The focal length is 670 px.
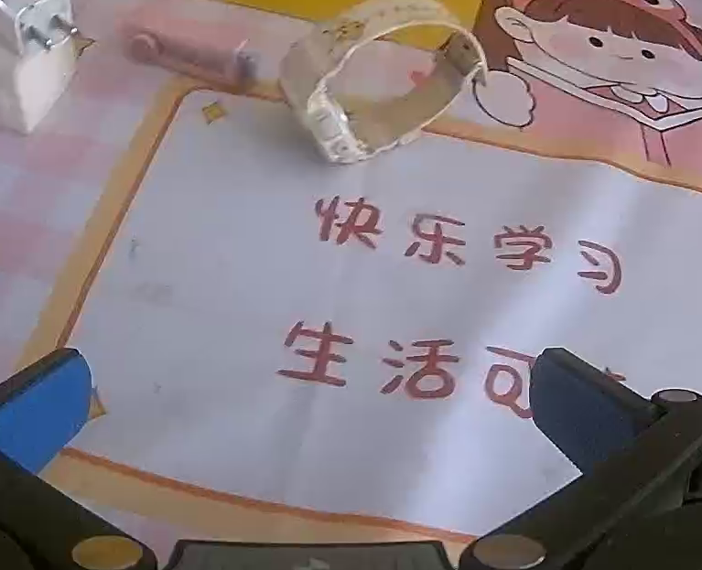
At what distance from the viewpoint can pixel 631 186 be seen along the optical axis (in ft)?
1.037

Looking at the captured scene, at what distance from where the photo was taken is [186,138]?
295 millimetres

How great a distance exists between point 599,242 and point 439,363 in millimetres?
102

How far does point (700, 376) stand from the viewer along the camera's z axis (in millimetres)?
258

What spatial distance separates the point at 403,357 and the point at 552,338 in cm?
6.1

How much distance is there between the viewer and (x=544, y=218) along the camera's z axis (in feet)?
0.970

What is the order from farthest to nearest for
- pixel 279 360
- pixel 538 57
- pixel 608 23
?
pixel 608 23 > pixel 538 57 > pixel 279 360

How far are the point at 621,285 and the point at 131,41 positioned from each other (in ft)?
0.842

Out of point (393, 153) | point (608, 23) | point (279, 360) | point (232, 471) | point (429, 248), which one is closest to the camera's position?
point (232, 471)

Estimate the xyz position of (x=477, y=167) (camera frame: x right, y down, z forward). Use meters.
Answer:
(0.059, -0.053, 0.309)

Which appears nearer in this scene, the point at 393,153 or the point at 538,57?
the point at 393,153

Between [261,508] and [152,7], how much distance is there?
0.279 meters

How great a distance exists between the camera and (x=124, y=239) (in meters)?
0.259

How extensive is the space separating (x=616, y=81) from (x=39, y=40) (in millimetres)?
310

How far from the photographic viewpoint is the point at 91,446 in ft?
0.689

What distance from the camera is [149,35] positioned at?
0.306m

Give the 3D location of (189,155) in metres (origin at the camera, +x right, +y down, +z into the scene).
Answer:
(-0.070, -0.056, 0.289)

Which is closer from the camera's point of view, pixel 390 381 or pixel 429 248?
pixel 390 381

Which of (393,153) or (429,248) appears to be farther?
(393,153)

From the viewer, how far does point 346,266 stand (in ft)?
0.877

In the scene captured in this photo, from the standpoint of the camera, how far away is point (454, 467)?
22.4cm

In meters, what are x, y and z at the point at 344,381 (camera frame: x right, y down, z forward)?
(-0.002, 0.034, 0.238)

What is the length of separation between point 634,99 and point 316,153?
7.58 inches
